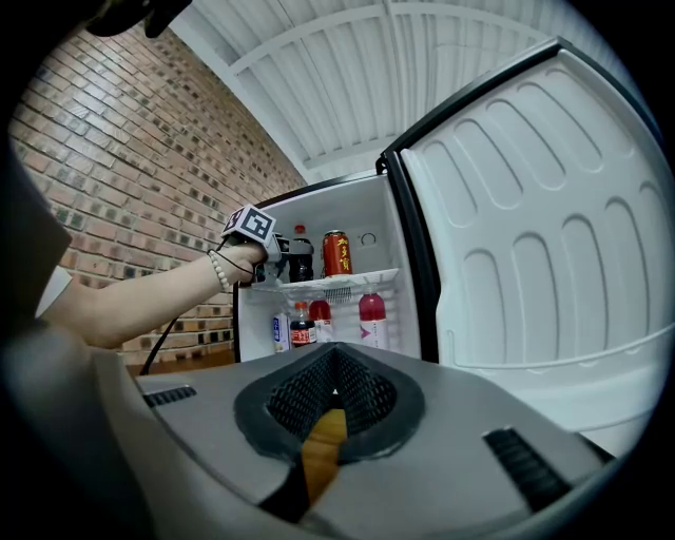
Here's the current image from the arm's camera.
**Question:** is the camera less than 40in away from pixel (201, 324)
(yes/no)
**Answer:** Yes.

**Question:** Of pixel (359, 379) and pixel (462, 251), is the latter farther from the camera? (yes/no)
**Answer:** Yes.

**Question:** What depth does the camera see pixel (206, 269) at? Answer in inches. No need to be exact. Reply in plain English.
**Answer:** The distance between the lens and pixel (206, 269) is 8in.

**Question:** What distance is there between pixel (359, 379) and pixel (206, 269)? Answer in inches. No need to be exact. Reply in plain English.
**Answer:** Pixel (359, 379) and pixel (206, 269) are 10in apart.

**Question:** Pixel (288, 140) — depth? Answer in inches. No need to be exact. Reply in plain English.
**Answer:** In camera coordinates, pixel (288, 140) has a depth of 55in.

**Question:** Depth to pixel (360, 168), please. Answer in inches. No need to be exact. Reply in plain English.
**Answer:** Pixel (360, 168) appears at a camera distance of 76in.

